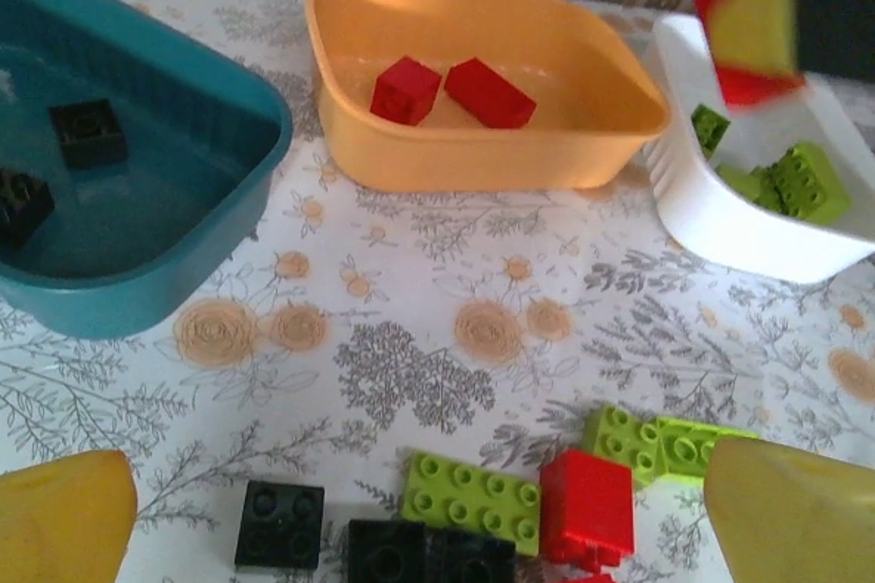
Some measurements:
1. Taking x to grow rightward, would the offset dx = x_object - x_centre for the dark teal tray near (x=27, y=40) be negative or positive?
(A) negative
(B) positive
A
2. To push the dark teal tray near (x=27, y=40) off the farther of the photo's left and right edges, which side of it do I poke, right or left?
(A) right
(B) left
B
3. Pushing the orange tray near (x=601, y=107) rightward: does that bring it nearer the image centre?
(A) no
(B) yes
A
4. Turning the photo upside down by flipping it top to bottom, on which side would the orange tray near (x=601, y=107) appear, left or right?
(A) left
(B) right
B
